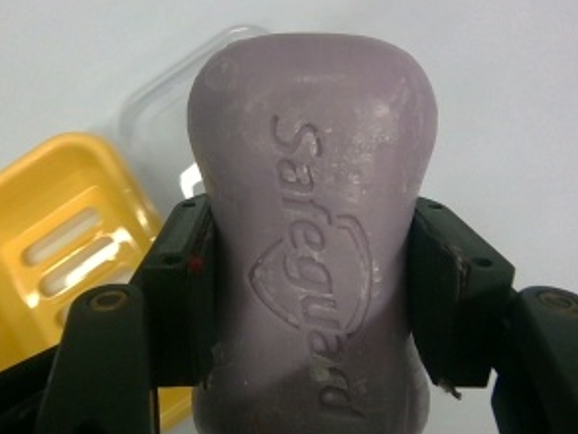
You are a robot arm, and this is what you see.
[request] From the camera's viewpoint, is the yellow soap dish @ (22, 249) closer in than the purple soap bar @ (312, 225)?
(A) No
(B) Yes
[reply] (A)
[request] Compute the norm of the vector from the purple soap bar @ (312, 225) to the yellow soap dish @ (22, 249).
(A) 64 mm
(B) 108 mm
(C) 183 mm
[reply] (C)
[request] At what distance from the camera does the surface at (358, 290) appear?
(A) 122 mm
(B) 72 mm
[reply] (B)
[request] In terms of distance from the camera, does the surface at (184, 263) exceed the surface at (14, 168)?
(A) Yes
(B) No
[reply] (B)
